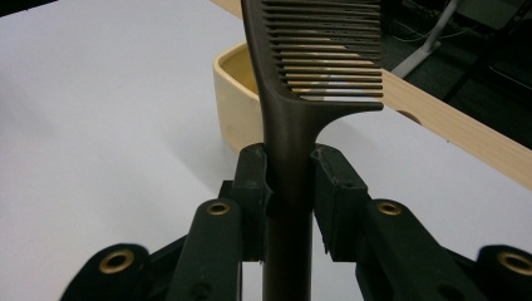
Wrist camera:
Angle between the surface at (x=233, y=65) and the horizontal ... 89°
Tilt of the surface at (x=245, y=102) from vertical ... 0°
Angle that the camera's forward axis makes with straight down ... 34°
